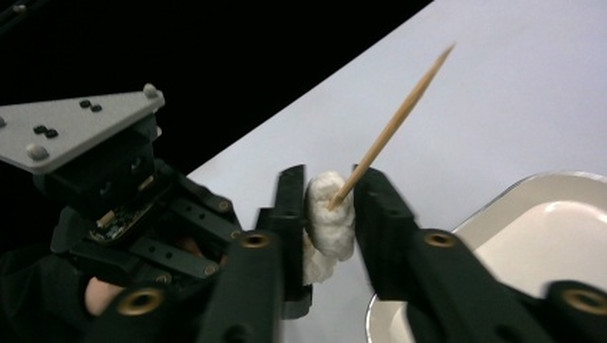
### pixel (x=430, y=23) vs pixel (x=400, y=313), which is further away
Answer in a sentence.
That's pixel (x=430, y=23).

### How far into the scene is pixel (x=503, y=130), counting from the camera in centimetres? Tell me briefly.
Approximately 23.9 cm.

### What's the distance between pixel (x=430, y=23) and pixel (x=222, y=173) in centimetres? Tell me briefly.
Estimated: 36.2 cm.

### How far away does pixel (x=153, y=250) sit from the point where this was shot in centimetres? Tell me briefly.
11.9 cm from the camera.

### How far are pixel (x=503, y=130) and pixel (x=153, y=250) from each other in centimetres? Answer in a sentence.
My estimate is 25.2 cm.

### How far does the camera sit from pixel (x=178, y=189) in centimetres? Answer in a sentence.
It's about 15.1 cm away.

